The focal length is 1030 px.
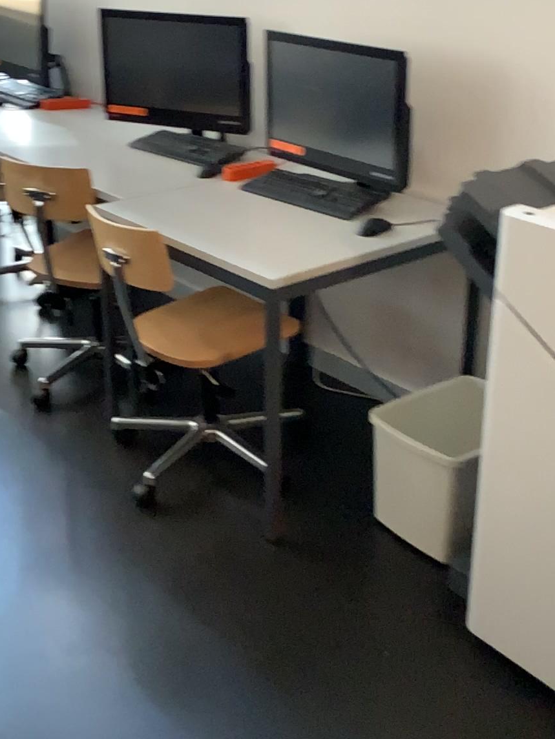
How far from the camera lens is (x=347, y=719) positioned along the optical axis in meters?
2.16

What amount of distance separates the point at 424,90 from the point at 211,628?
1.58m

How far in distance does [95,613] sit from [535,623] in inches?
39.2

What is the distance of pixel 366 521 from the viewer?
9.17ft

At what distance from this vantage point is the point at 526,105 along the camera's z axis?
8.70 ft

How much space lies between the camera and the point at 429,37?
2.84 metres

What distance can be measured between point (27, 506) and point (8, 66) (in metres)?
2.31

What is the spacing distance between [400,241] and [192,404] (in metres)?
0.95

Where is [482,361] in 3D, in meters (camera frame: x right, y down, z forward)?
(0.58, -0.02, 2.90)

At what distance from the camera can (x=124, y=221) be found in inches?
111

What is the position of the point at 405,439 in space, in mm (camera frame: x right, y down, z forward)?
(323, 174, 2617)

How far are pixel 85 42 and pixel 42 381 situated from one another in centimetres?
164

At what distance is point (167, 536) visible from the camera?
8.96 feet

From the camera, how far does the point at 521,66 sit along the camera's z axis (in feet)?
8.63

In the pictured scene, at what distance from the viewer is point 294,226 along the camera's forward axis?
109 inches

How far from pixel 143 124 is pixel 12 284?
0.93 meters

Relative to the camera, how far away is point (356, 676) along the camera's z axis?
226 cm

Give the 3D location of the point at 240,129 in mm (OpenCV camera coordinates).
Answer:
(-130, -839, 3536)
